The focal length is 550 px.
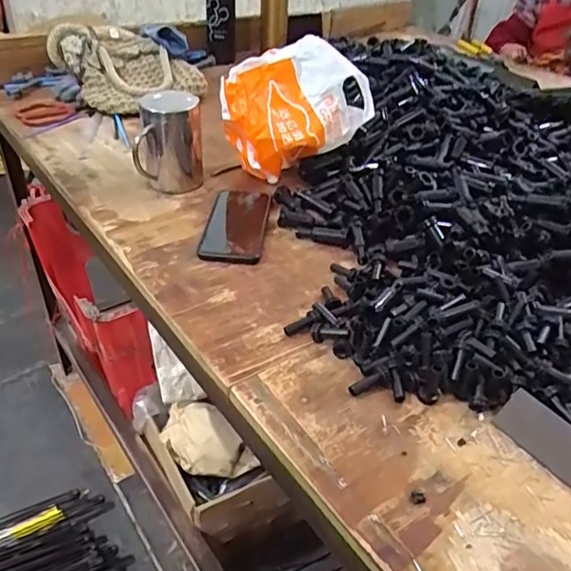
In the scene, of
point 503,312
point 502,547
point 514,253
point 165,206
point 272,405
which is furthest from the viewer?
point 165,206

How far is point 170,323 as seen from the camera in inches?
22.25

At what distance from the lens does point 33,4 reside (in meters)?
2.12

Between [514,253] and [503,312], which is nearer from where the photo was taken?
[503,312]

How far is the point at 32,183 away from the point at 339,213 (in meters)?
0.80

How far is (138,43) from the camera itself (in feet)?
3.40

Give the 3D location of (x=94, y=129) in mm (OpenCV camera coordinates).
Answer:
(-321, -262, 932)

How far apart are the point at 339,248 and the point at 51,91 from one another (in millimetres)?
685

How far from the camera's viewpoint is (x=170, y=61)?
3.439ft

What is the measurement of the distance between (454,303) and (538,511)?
0.630 feet

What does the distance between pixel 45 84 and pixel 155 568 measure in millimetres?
954

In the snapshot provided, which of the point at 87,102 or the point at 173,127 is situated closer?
the point at 173,127

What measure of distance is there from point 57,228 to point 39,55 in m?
0.35

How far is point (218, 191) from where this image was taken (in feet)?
2.53

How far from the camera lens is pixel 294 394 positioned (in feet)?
1.62

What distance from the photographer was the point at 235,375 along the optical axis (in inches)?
19.95

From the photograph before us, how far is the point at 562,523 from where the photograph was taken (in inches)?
16.04

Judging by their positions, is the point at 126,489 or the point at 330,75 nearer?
the point at 330,75

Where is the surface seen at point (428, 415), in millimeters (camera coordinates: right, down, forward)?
(124, 113, 481)

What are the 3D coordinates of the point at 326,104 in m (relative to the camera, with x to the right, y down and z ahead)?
(0.054, -0.238, 0.730)

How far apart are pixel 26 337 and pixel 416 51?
119.5 cm

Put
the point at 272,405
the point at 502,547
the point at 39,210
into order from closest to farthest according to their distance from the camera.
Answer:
the point at 502,547 → the point at 272,405 → the point at 39,210

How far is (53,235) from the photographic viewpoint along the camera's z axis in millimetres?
1183
